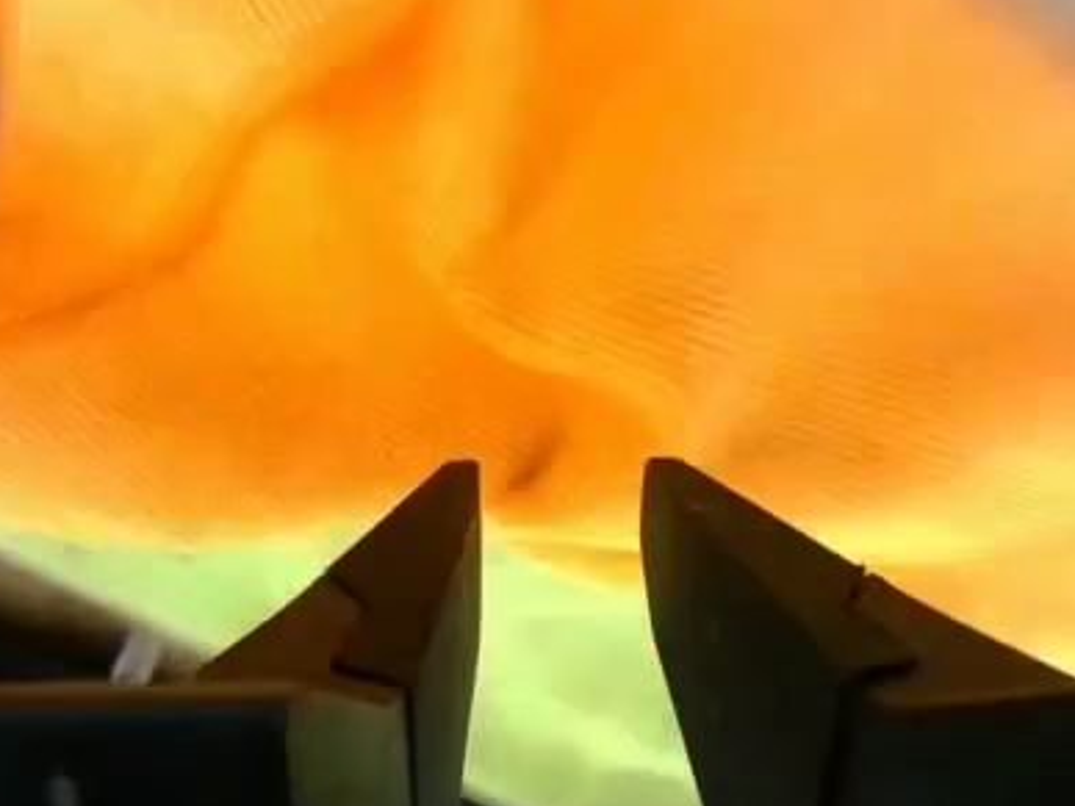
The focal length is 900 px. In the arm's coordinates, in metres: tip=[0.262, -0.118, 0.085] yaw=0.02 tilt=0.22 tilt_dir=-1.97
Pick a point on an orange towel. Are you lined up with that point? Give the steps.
Orange towel: pixel (538, 164)
Going straight down, the gripper lands at: (558, 307)
Offset right in the picture ≈ -0.004 m
Offset up in the picture ≈ 0.021 m
Picture right, in the arm's axes = (cos(yaw), sin(yaw)) = (cos(0.02), sin(0.02)) = (1.000, 0.020)
Picture up, in the arm's axes = (-sin(yaw), cos(yaw)) = (-0.020, 1.000)
Move = offset right * picture right + offset up * picture up = -0.004 * (1.000, 0.020) + 0.021 * (-0.020, 1.000) = (-0.004, 0.021) m
New position = tip + move = (0.262, -0.118) + (-0.004, 0.021) = (0.258, -0.097) m
Distance to move = sqrt((-0.004)^2 + 0.021^2) = 0.021 m
Lined up (within 0.02 m)? 0.021 >= 0.02, so no
